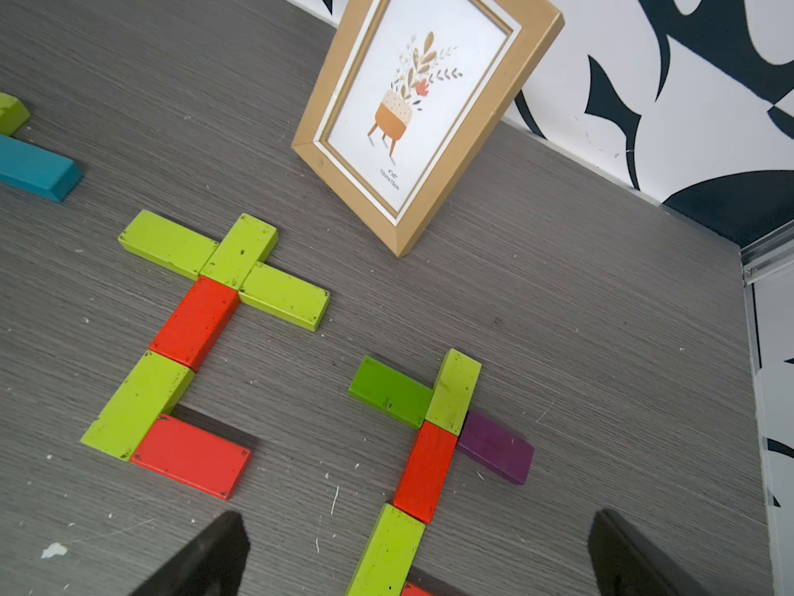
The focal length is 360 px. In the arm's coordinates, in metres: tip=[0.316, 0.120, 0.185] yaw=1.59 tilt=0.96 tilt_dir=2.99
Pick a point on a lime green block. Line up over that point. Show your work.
Lime green block: pixel (157, 381)
Going straight down, the gripper lands at: (370, 522)
Offset right in the picture ≈ -0.144 m
Offset up in the picture ≈ 0.075 m
Picture right, in the arm's axes = (cos(yaw), sin(yaw)) = (cos(1.59), sin(1.59)) = (-0.019, 1.000)
Picture up, in the arm's axes = (-sin(yaw), cos(yaw)) = (-1.000, -0.019)
Move = offset right * picture right + offset up * picture up = -0.144 * (-0.019, 1.000) + 0.075 * (-1.000, -0.019) = (-0.072, -0.145) m
Target = tip + move = (0.316, 0.120) + (-0.072, -0.145) = (0.244, -0.025) m
Distance to move = sqrt((-0.072)^2 + (-0.145)^2) = 0.162 m
Lined up before the move (within 0.02 m)? 0.162 >= 0.02, so no
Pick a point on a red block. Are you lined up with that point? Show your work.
Red block: pixel (182, 452)
Going straight down, the gripper lands at: (370, 522)
Offset right in the picture ≈ -0.119 m
Offset up in the picture ≈ 0.035 m
Picture right, in the arm's axes = (cos(yaw), sin(yaw)) = (cos(1.59), sin(1.59)) = (-0.019, 1.000)
Picture up, in the arm's axes = (-sin(yaw), cos(yaw)) = (-1.000, -0.019)
Move = offset right * picture right + offset up * picture up = -0.119 * (-0.019, 1.000) + 0.035 * (-1.000, -0.019) = (-0.033, -0.120) m
Target = tip + move = (0.316, 0.120) + (-0.033, -0.120) = (0.283, 0.000) m
Distance to move = sqrt((-0.033)^2 + (-0.120)^2) = 0.124 m
Lined up (within 0.02 m)? 0.124 >= 0.02, so no
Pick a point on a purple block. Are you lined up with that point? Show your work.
Purple block: pixel (488, 443)
Going straight down, the gripper lands at: (370, 522)
Offset right in the picture ≈ 0.084 m
Offset up in the picture ≈ 0.049 m
Picture right, in the arm's axes = (cos(yaw), sin(yaw)) = (cos(1.59), sin(1.59)) = (-0.019, 1.000)
Picture up, in the arm's axes = (-sin(yaw), cos(yaw)) = (-1.000, -0.019)
Move = offset right * picture right + offset up * picture up = 0.084 * (-0.019, 1.000) + 0.049 * (-1.000, -0.019) = (-0.051, 0.083) m
Target = tip + move = (0.316, 0.120) + (-0.051, 0.083) = (0.265, 0.203) m
Distance to move = sqrt((-0.051)^2 + 0.083^2) = 0.097 m
Lined up (within 0.02 m)? 0.097 >= 0.02, so no
